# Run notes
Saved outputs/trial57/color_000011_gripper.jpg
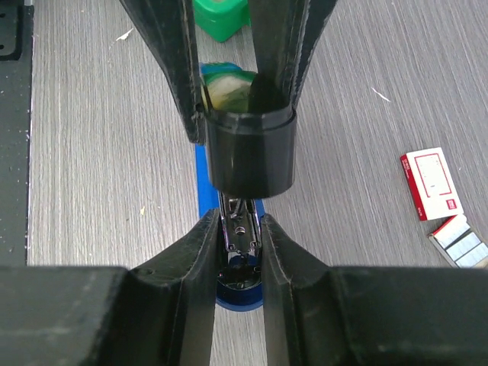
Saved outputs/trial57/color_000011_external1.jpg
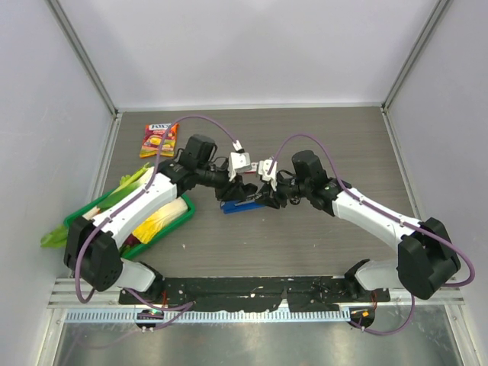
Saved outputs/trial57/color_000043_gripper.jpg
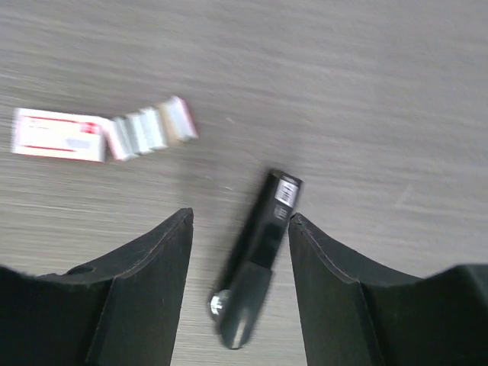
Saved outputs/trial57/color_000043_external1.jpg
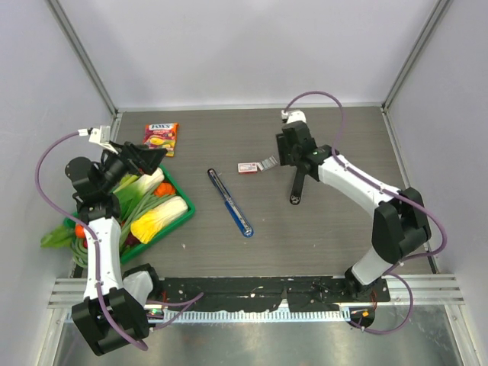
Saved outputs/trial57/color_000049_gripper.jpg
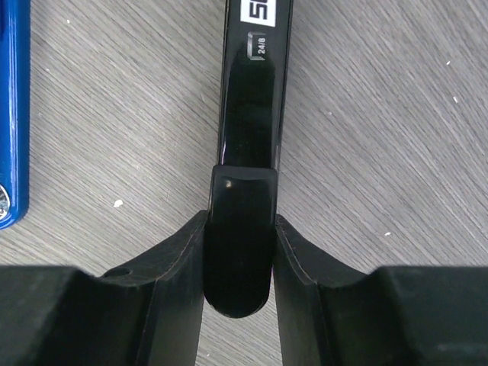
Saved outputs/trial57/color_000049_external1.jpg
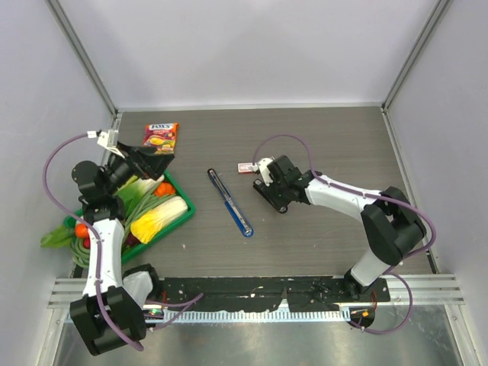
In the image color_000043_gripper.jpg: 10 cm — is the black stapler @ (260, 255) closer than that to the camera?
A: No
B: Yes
A: No
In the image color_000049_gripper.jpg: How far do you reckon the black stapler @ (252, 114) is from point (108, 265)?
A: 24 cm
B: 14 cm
B: 14 cm
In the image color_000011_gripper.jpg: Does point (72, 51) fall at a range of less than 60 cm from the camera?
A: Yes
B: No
A: Yes
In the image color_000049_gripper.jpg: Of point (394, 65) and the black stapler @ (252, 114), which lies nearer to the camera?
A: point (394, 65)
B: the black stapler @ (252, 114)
B: the black stapler @ (252, 114)
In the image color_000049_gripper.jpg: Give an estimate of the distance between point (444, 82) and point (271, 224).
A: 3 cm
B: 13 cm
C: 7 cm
B: 13 cm
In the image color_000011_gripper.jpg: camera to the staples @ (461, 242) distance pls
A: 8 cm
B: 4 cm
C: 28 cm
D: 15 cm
C: 28 cm
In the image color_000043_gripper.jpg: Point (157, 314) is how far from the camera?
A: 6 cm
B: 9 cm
B: 9 cm
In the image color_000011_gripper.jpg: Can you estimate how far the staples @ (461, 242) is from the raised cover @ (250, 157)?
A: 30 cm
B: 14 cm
A: 30 cm
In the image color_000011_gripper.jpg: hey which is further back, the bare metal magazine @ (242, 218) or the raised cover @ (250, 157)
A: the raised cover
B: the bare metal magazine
B: the bare metal magazine
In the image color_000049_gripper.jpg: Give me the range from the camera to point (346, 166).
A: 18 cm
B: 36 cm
A: 18 cm
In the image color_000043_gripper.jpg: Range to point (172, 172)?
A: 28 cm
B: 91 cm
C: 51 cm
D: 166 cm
A: 28 cm
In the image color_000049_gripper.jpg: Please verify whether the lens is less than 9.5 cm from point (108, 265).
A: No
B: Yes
A: No
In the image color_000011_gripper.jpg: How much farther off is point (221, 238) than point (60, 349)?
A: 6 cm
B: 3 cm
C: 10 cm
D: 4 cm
C: 10 cm
